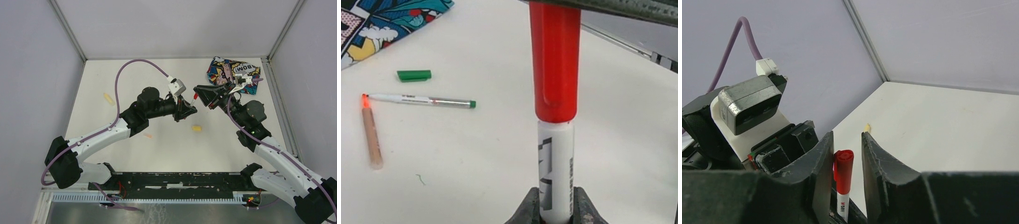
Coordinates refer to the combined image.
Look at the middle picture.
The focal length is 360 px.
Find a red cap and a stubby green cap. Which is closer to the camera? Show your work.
Red cap: at (555, 65), depth ≈ 8.2 cm
Stubby green cap: at (414, 75), depth ≈ 46.7 cm
Depths: 8.2 < 46.7
Closer to the camera: red cap
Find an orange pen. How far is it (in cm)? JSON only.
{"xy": [372, 138], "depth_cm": 40.6}
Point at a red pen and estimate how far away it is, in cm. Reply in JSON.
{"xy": [557, 166], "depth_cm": 9.7}
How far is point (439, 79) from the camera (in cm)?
48.3
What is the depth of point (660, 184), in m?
0.492
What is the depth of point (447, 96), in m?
0.472
